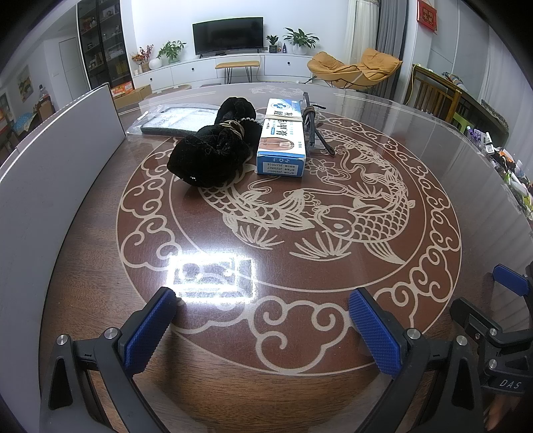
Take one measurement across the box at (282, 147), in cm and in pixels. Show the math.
Real span ≈ 3.9 cm
Opposite edges: (258, 145), (305, 149)
Span in pixels = √((305 - 258)² + (149 - 145)²) = 47 px
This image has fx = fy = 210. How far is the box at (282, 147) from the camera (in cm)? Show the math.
Distance from the camera = focal length · real span / span in pixels = 210 · 3.9 / 47 = 17.4 cm
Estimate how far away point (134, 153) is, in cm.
21.3
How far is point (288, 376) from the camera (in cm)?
8.7
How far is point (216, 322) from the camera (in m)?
0.10
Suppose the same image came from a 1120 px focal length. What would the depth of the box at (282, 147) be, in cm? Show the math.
Distance from the camera = focal length · real span / span in pixels = 1120 · 3.9 / 47 = 92.9 cm
